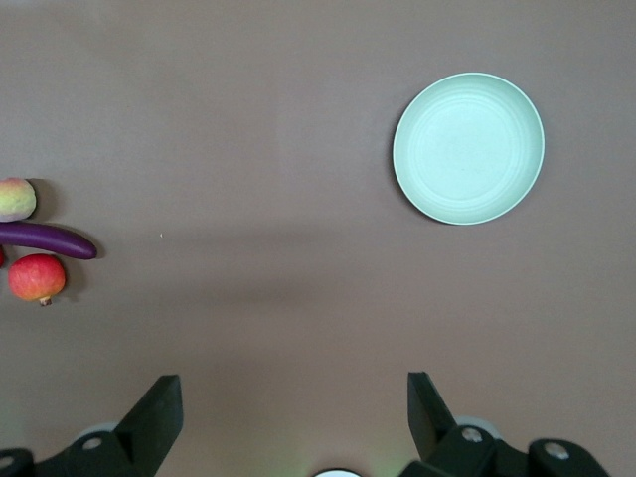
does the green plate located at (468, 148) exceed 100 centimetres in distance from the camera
Nope.
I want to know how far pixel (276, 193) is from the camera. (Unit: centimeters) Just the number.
62
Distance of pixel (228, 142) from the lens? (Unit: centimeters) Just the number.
62
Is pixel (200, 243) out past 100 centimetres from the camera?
Nope.
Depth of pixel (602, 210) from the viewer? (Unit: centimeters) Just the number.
60
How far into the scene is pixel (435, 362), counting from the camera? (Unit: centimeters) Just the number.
66
